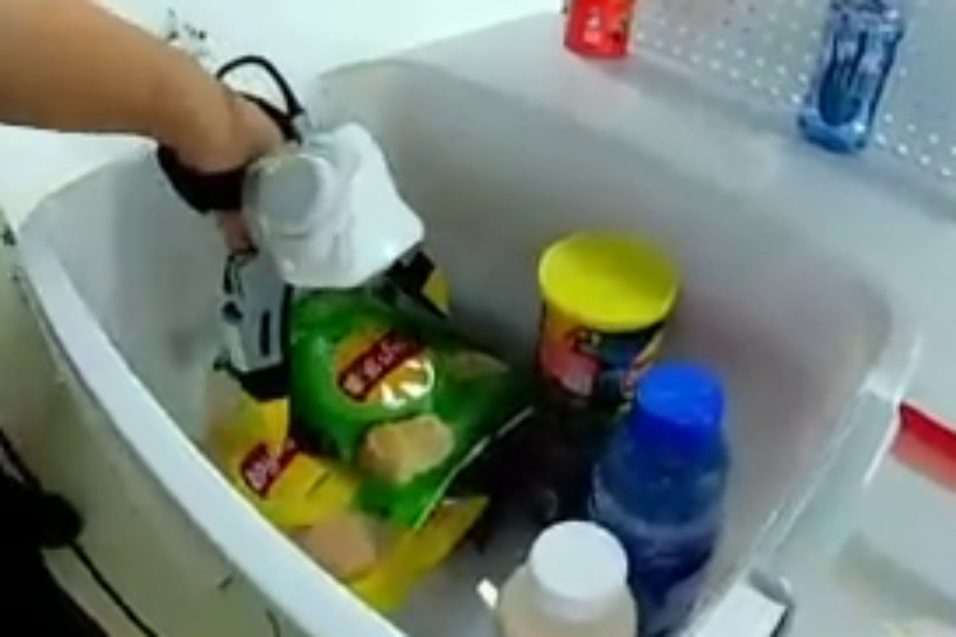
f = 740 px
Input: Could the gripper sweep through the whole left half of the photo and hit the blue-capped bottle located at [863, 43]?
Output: no
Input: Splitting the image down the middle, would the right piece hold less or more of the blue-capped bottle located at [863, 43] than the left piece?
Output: more
